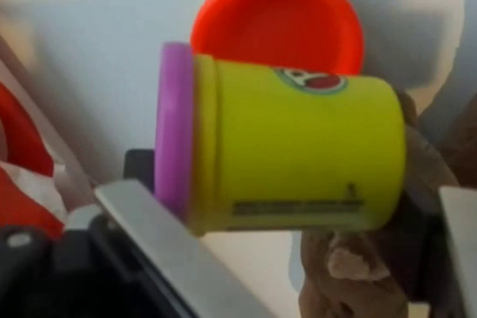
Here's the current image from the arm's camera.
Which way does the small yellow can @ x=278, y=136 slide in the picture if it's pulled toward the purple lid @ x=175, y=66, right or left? Left
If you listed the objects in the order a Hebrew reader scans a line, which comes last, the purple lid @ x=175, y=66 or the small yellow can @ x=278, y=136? The purple lid
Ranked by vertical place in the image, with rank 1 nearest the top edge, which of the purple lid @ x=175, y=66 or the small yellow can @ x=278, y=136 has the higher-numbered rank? The small yellow can
